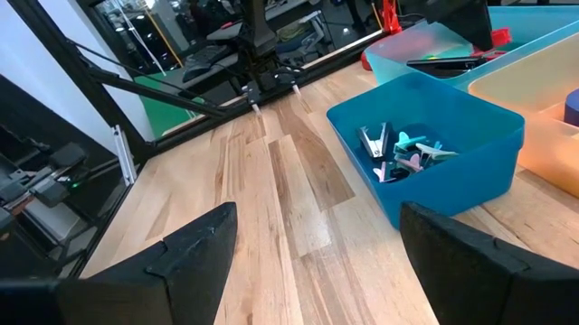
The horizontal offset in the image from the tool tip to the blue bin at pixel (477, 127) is 0.16 m to the right.
